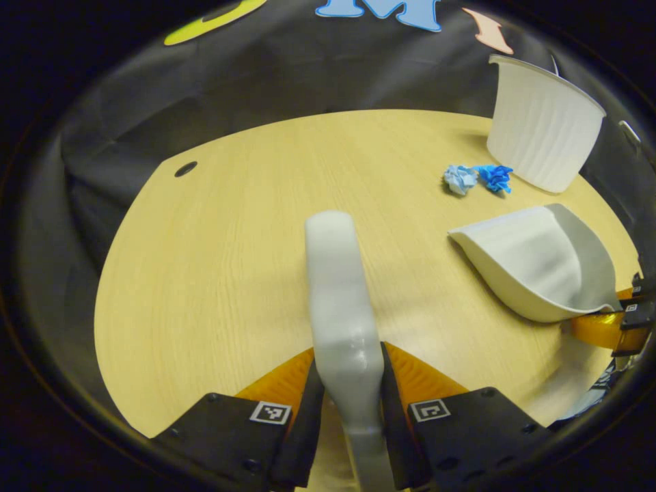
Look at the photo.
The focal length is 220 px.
Of the pair pixel (253,167) and the balls located at (459,179), the one farther out is pixel (253,167).
Of the small white broom located at (339,286) and pixel (406,201), the one nearer the lens is the small white broom located at (339,286).
In camera coordinates, pixel (419,321) has a depth of 16 centimetres.
Taking depth into account, the balls located at (459,179) and the small white broom located at (339,286) are 22 centimetres apart.
The vector from pixel (405,115) to pixel (241,381) has a length of 65 centimetres.
From where the picture was taken, pixel (294,405) is about 7 centimetres away.
Along the camera's viewing axis, pixel (405,115) is 44 centimetres out.
The estimated depth of pixel (241,381) from the camera is 14 centimetres.
